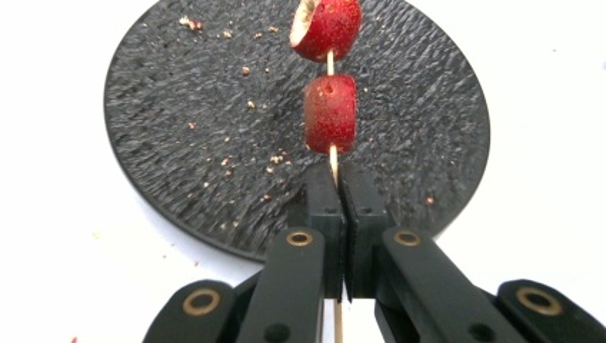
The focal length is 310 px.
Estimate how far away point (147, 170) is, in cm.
13.5
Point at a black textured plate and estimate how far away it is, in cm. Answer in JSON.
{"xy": [215, 159], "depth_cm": 15.0}
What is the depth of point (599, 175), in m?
0.19
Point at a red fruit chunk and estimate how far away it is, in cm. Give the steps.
Location: (329, 103)
Endpoints: (330, 76), (330, 147)
Span in pixels = 147 − 76 = 71 px
Physical span ≈ 2.3 cm
Distance = focal length × physical span ÷ span in pixels = 310 × 2.3 ÷ 71 = 10.0 cm
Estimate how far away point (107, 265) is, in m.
0.14
